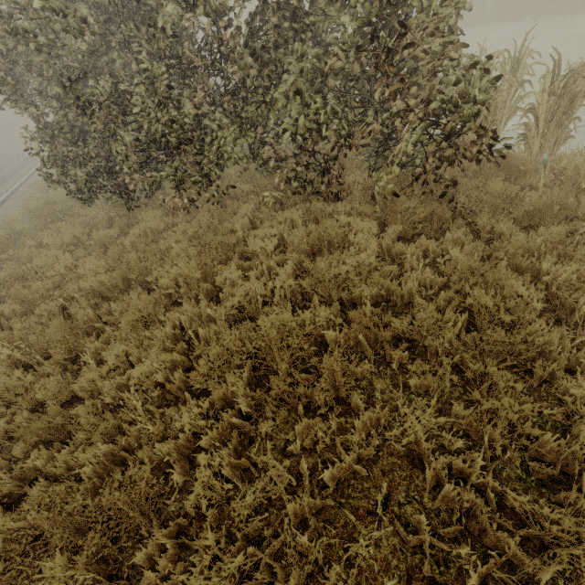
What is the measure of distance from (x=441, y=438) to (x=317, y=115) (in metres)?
4.83

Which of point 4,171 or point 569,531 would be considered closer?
point 569,531

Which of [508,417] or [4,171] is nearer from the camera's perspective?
[508,417]

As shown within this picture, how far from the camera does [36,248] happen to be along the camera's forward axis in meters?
7.99

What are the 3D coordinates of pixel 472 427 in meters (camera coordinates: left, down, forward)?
(-1.50, 1.12, 2.44)

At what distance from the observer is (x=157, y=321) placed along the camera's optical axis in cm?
444

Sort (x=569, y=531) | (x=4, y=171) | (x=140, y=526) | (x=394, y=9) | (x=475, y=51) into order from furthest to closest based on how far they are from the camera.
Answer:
(x=4, y=171) > (x=475, y=51) > (x=394, y=9) > (x=140, y=526) > (x=569, y=531)

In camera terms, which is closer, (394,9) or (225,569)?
(225,569)

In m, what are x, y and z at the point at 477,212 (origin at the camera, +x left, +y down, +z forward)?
(-2.75, -1.19, 4.34)

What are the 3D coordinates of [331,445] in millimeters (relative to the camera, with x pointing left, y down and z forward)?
(-365, 1440, 2752)

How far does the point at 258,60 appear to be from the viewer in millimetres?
4594

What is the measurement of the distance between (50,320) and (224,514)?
4907mm

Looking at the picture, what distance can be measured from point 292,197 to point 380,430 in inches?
189

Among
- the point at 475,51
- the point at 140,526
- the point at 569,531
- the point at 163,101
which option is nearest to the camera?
the point at 569,531

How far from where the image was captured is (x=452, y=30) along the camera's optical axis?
4215 mm

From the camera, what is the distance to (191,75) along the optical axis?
4801mm

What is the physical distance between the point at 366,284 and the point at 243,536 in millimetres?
2997

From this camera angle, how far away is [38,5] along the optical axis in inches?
151

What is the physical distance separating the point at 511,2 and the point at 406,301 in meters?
30.3

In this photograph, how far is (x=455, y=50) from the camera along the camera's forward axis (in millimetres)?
3660

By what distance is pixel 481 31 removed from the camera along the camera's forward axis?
873 inches

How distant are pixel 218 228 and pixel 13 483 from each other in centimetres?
458

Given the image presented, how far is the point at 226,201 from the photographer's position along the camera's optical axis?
282 inches
